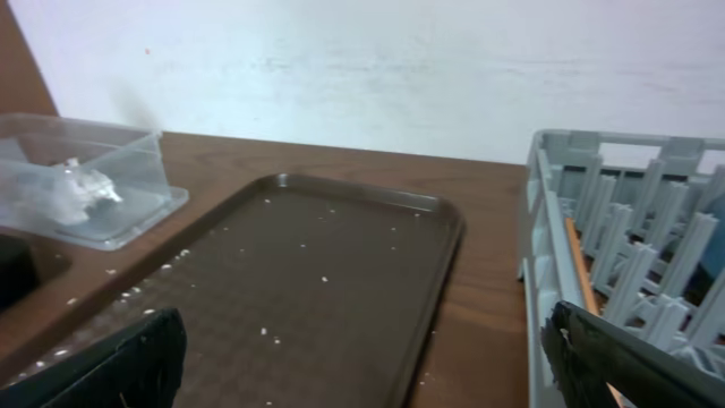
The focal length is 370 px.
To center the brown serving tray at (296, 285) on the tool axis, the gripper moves 6 centimetres left and 15 centimetres down.
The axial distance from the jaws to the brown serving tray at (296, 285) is 22 centimetres.
